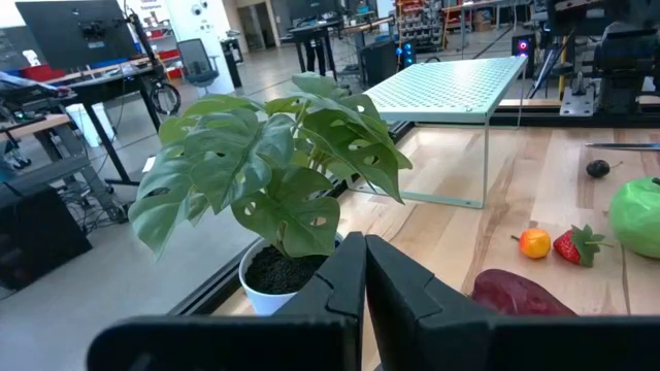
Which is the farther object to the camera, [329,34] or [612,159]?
[329,34]

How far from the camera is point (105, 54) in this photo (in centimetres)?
227.0

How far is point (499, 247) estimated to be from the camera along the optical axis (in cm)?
31.2

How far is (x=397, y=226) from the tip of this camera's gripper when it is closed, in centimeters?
27.0

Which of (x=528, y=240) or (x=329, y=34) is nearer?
(x=528, y=240)

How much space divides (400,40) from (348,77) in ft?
2.528

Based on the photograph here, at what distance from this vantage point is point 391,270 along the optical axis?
0.078m

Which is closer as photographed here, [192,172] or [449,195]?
[192,172]

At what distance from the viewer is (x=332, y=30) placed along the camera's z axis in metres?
3.825

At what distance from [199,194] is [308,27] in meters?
3.770

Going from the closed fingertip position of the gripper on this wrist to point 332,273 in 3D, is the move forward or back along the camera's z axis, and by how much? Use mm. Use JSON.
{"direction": "back", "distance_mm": 34}

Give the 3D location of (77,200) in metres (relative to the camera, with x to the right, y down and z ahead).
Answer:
(-1.870, 0.087, 2.422)

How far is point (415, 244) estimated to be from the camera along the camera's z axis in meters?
0.343

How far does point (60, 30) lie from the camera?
6.736 feet

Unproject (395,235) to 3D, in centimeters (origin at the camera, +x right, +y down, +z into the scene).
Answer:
(6.7, 5.1, 36.0)

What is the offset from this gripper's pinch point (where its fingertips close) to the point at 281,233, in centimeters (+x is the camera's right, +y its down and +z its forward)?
(-4.7, 1.2, 12.5)

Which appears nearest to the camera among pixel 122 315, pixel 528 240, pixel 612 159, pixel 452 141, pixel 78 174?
pixel 528 240

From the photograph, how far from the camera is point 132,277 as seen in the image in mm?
1828

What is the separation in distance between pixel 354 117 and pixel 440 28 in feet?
14.321

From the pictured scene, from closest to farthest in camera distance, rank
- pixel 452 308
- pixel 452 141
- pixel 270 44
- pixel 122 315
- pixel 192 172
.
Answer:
pixel 452 308 → pixel 192 172 → pixel 452 141 → pixel 122 315 → pixel 270 44

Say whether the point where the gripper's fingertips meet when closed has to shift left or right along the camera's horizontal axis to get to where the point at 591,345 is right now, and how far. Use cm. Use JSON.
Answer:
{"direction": "right", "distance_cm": 1.8}

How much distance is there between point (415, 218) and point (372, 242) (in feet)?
0.953

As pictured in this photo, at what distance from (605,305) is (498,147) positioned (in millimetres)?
255

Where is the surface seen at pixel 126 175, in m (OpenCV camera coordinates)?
(-1.642, -0.103, 2.634)

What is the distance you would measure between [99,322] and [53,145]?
1.641m

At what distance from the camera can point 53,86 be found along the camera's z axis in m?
2.222

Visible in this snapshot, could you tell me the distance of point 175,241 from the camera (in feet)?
6.655
